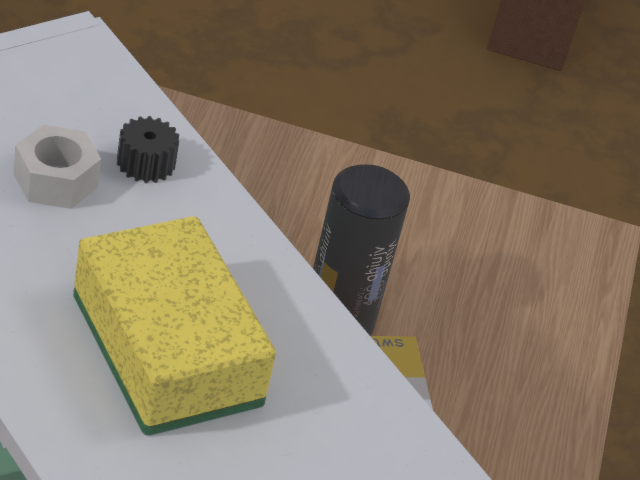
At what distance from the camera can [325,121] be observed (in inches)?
114.48

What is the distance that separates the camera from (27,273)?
0.918 m

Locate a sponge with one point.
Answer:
(172, 324)

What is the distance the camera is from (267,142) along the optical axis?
1.470 m

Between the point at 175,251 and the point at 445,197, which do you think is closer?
the point at 175,251

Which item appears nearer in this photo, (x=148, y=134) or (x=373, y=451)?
(x=373, y=451)

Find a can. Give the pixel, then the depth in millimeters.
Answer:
(361, 238), 1246 millimeters

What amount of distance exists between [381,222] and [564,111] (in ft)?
6.031

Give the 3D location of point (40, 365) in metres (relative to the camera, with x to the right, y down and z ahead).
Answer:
(-0.132, 0.059, 0.877)

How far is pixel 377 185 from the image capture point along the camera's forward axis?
1.251 metres

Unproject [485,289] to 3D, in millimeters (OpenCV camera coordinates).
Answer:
(124, 37, 1391)

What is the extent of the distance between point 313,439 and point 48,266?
0.163m

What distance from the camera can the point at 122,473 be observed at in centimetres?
83.9

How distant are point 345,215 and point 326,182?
0.691 feet

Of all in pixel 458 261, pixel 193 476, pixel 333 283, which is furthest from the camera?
pixel 458 261

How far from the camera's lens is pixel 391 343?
1.182m

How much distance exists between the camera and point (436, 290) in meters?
1.382

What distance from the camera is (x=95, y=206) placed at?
96.0cm

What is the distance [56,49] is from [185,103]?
0.443 meters
